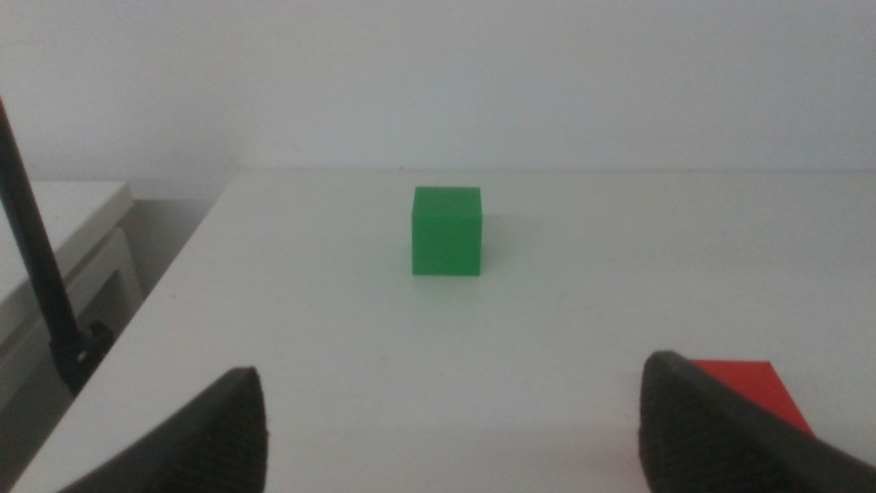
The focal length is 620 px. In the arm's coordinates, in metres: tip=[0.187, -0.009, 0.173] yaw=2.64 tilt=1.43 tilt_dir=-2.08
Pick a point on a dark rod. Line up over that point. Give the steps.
Dark rod: pixel (33, 247)
Going straight down, the gripper lands: below the picture
Offset right in the picture ~ -0.270 m
Offset up in the picture ~ 0.276 m
Picture right, in the arm's axes = (cos(yaw), sin(yaw)) = (cos(2.64), sin(2.64)) = (-0.877, 0.481)
Picture up, in the arm's axes = (-sin(yaw), cos(yaw)) = (-0.481, -0.877)
Move = offset right * picture right + offset up * picture up = -0.270 * (-0.877, 0.481) + 0.276 * (-0.481, -0.877) = (0.104, -0.372) m
New position = tip + move = (0.187, -0.009) + (0.104, -0.372) = (0.291, -0.381) m
Length of the move = sqrt(0.104**2 + (-0.372)**2) = 0.386 m
Lined up before moving (within 0.02 m)? 0.386 >= 0.02, so no
